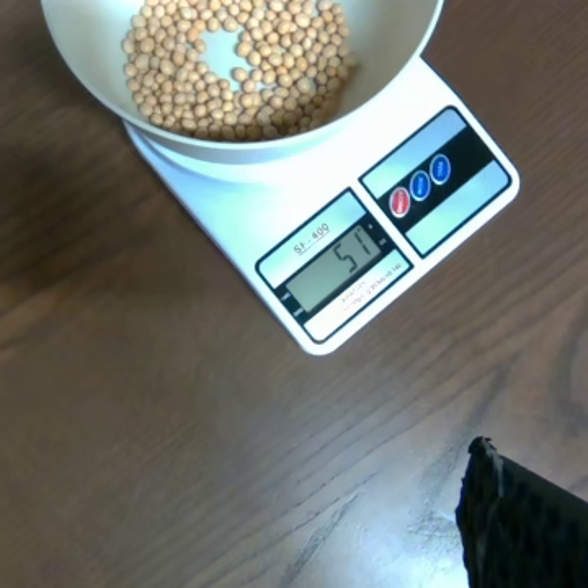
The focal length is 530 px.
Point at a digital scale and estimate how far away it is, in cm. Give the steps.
Location: (334, 221)
Endpoints: (219, 246), (431, 70)
Apparent size = sqrt((431 - 219)^2 + (246 - 70)^2) = 276 px
Actual size: about 15.4 cm
Distance = focal length * actual size / apparent size = 530 * 15.4 / 276 = 29.6 cm
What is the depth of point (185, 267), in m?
0.306
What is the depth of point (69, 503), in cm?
29.0
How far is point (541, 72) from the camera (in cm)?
31.7
